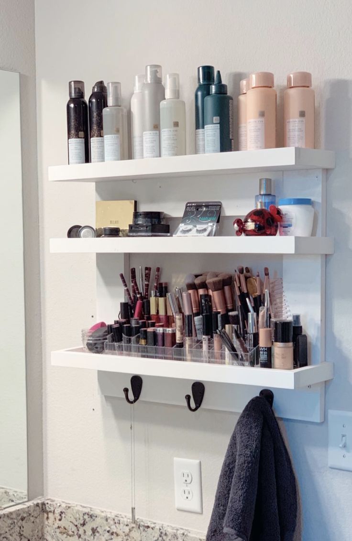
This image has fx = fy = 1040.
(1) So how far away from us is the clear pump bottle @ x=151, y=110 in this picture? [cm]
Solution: 221.9
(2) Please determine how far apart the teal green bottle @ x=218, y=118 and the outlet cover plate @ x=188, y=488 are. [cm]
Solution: 83.3
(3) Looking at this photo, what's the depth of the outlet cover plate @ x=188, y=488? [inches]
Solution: 92.0
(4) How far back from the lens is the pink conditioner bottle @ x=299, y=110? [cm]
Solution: 206.3
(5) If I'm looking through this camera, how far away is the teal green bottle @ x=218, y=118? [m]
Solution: 2.118
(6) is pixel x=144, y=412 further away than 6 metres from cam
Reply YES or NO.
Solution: NO
